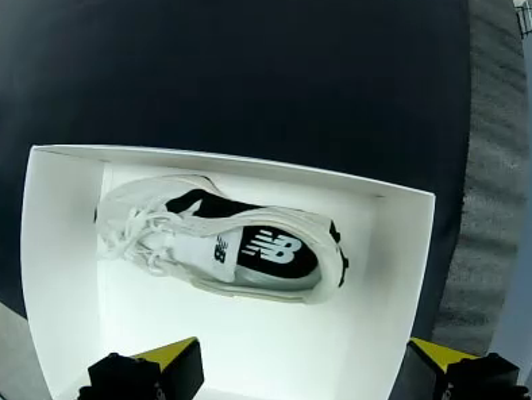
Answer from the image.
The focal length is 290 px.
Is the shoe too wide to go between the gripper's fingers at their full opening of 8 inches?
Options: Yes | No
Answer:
No
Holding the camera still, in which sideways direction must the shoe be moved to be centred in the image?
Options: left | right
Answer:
right
